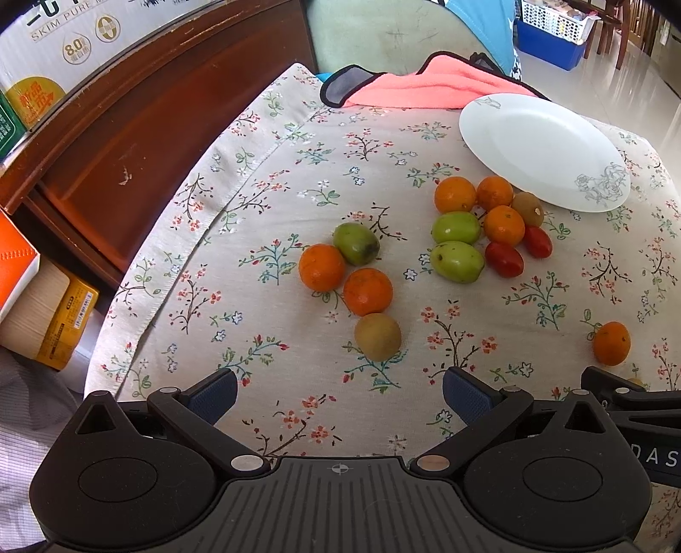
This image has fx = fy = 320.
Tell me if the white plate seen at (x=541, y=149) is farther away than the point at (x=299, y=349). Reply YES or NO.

YES

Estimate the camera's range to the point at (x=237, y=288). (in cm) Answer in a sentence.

The point at (x=237, y=288) appears at a camera distance of 23.9 cm.

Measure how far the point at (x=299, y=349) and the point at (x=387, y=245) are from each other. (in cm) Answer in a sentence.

The Euclidean distance from the point at (x=299, y=349) to the point at (x=387, y=245) measures 10.1 cm.

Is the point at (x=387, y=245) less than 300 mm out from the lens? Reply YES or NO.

YES

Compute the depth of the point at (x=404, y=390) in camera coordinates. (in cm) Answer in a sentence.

In camera coordinates, the point at (x=404, y=390) has a depth of 18.5 cm.

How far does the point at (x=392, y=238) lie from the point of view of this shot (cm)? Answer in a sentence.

In this image, the depth of the point at (x=392, y=238) is roughly 23.9 cm.

